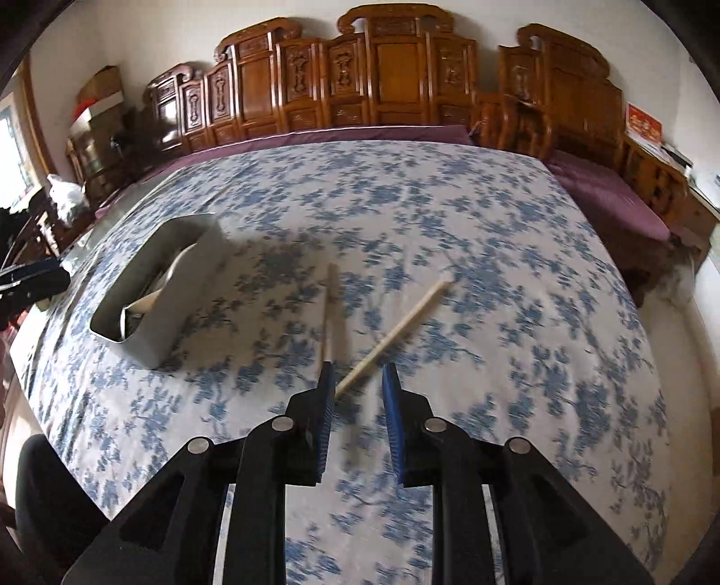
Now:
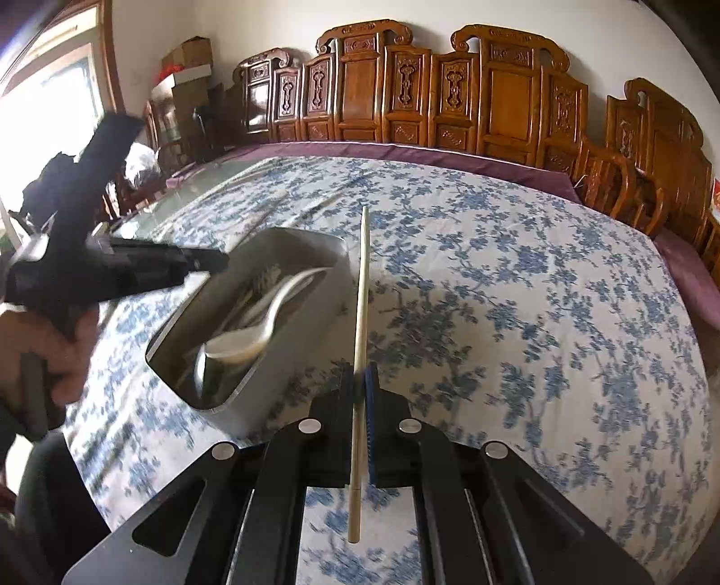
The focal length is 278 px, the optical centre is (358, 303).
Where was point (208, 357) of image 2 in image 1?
[127, 310]
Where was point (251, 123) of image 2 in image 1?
[164, 140]
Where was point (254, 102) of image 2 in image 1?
[165, 120]
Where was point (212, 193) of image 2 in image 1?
[133, 210]
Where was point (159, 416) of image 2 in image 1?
[105, 377]
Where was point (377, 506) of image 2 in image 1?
[243, 393]
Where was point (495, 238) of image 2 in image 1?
[353, 185]
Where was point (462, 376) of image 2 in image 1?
[306, 287]
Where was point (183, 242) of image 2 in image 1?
[114, 254]
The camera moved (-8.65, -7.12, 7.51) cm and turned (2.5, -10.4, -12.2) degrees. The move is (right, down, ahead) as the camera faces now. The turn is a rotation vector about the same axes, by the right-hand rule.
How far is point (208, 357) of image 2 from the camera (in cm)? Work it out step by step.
Same point in image 1: (127, 310)
Lens distortion: too large to triangulate
Depth by eye ≈ 18.7 cm
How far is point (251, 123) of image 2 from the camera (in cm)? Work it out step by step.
Same point in image 1: (164, 140)
Lens distortion: too large to triangulate
Depth by eye ≈ 142.8 cm
